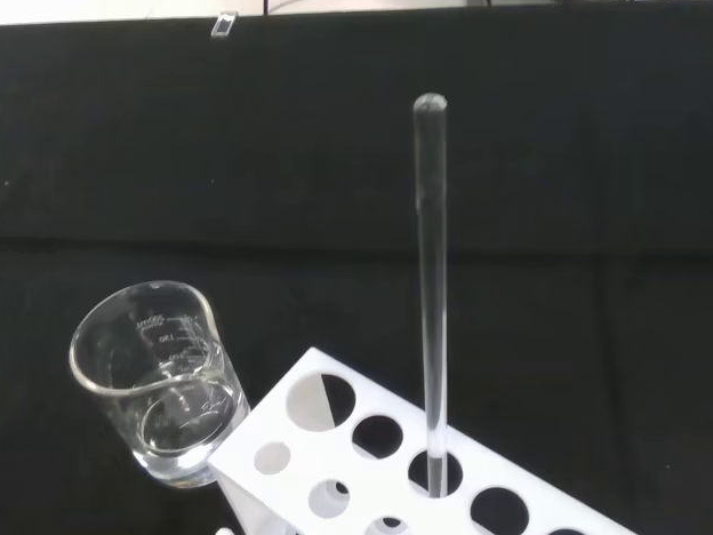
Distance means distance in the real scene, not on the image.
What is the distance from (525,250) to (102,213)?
1.061 feet

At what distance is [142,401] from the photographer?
12.59 inches

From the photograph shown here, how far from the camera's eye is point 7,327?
47.6 centimetres

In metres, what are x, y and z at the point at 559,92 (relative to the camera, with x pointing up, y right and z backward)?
(0.149, 0.172, -0.597)

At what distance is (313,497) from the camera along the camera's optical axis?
0.283m

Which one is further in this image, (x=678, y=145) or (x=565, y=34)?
(x=565, y=34)

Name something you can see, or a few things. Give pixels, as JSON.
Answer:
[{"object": "small clear beaker", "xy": [160, 385]}]

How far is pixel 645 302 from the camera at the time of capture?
438 millimetres

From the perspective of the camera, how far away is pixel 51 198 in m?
0.568

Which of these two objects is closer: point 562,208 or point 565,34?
point 562,208

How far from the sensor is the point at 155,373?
386 millimetres

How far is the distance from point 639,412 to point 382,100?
349 mm

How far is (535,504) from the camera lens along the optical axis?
0.264 metres

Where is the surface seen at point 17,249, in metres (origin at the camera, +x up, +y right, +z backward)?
(0.013, -0.254, -0.530)

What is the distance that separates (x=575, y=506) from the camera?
26.2 cm

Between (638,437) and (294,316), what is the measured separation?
8.51 inches

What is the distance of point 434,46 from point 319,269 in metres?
0.298

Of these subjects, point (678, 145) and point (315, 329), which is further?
point (678, 145)
